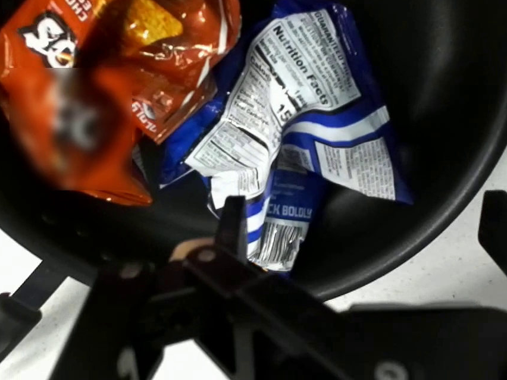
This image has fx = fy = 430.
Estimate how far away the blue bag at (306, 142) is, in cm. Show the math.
Physical span ≈ 10.2 cm
Edges: (221, 70), (372, 197)
Span in pixels = √((372 - 221)² + (197 - 70)²) = 197 px
Depth = focal length · physical span / span in pixels = 430 · 10.2 / 197 = 22.3 cm
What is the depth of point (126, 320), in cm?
8.9
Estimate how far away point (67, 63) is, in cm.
20.7
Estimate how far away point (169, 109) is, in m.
0.184
